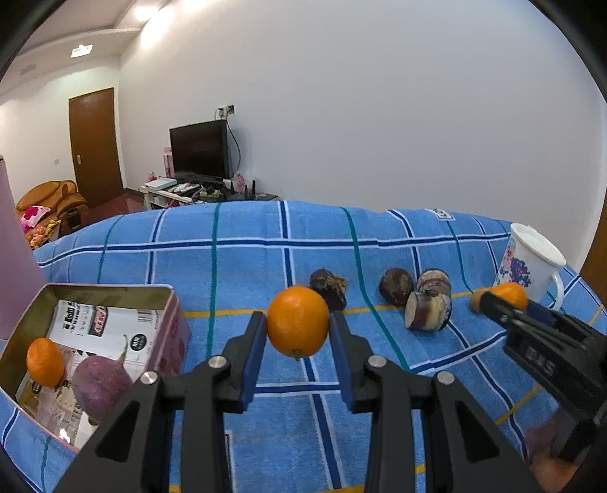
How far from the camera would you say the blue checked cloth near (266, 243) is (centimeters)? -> About 24.8 centimeters from the camera.
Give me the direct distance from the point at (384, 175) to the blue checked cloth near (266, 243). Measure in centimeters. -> Looks like 106.6 centimeters.
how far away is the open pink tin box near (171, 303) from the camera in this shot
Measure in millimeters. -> Somewhere near 156 millimeters.
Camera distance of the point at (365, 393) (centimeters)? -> Looks like 6.6 centimeters.
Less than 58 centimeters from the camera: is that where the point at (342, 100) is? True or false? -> False
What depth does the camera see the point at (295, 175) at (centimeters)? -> Its depth is about 139.0 centimeters.
